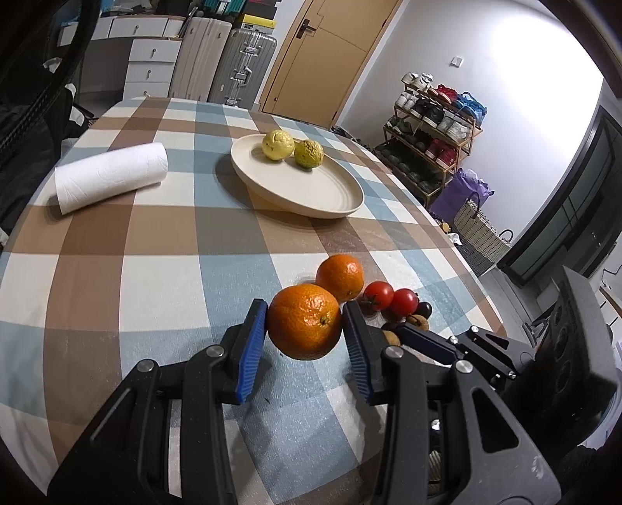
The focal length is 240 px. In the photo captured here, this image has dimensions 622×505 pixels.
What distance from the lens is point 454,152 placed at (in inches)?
60.84

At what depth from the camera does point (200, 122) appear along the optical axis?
17.11 inches

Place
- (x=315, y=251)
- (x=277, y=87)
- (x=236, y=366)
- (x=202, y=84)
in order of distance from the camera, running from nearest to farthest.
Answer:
(x=236, y=366) → (x=315, y=251) → (x=202, y=84) → (x=277, y=87)

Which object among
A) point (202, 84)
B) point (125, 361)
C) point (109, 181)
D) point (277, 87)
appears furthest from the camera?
point (277, 87)

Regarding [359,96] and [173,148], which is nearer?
[173,148]

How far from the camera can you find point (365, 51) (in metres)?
2.438

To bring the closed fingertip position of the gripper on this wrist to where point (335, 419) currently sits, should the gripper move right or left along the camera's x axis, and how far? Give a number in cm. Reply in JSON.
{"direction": "right", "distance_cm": 2.5}

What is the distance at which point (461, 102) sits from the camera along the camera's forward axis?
1.345m

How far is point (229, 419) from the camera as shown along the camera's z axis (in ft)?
0.418

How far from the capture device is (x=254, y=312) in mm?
106

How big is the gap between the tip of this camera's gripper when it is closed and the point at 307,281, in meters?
0.121

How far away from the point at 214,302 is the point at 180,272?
0.138 ft

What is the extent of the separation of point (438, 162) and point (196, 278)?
6.469 ft

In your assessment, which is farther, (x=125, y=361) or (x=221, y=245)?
(x=221, y=245)

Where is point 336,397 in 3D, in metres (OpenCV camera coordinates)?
(0.027, 0.129, 0.170)

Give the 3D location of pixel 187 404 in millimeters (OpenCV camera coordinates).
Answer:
(-32, 44, 49)

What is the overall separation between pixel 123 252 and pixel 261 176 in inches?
9.35

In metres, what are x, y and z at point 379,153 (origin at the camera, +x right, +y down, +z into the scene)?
(0.733, -0.885, 2.141)

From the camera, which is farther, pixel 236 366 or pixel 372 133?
pixel 372 133

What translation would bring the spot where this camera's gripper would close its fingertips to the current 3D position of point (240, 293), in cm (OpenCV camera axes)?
(-5.8, 1.0, 7.8)

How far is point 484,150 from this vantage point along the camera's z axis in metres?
1.543

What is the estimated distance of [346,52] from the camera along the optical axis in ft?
7.847

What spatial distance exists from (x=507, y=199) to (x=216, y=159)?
84.21 inches

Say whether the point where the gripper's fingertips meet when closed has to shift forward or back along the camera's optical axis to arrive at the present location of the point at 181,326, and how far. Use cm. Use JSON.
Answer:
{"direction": "forward", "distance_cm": 3.2}

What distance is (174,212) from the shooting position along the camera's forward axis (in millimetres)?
240

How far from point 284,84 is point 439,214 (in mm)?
2339

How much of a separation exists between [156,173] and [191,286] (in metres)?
0.151
